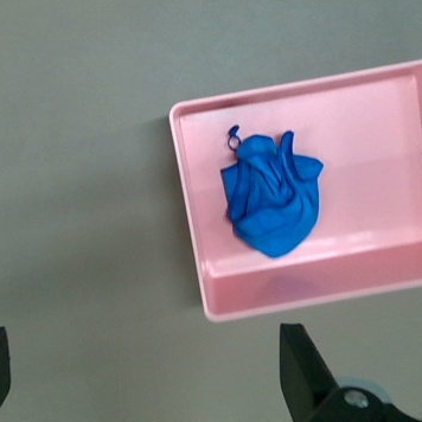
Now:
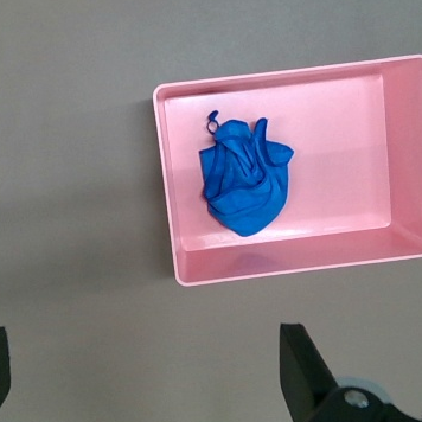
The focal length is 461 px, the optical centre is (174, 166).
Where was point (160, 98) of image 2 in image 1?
[176, 117]
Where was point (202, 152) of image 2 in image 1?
[223, 170]
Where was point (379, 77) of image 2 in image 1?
[412, 79]
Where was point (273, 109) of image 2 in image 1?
[298, 120]
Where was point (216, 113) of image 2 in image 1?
[237, 128]
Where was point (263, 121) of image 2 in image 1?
[289, 135]
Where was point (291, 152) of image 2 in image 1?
[320, 165]
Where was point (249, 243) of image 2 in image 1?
[280, 265]
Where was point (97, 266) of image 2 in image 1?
[118, 297]
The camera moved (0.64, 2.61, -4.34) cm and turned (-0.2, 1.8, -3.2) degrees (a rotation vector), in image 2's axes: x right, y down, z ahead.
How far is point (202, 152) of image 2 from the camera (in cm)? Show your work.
Match in image 1: (223, 170)
Lens distortion: small
Without the rotation = (223, 170) rotated by (0.2, -1.8, 3.2) degrees = (208, 171)
Shift in y = 171 - 152 = 19 px
Pixels from centre = 171 - 166 = 5 px
Depth = (focal length × move down - pixels from centre × move ahead) / shift = (461 × 2.61 - 5 × (-4.34)) / 19 = (1203.21 - (-21.7)) / 19 = 1224.91 / 19 = 64.5 cm
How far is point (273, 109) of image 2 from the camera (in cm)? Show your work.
Match in image 1: (298, 120)
Lens distortion: small
Without the rotation = (298, 120) rotated by (0.2, -1.8, 3.2) degrees = (285, 125)
Shift in y = 125 - 109 = 16 px
Pixels from centre = 125 - 166 = -41 px
Depth = (focal length × move down - pixels from centre × move ahead) / shift = (461 × 2.61 - (-41) × (-4.34)) / 16 = (1203.21 - 177.94) / 16 = 1025.27 / 16 = 64.1 cm
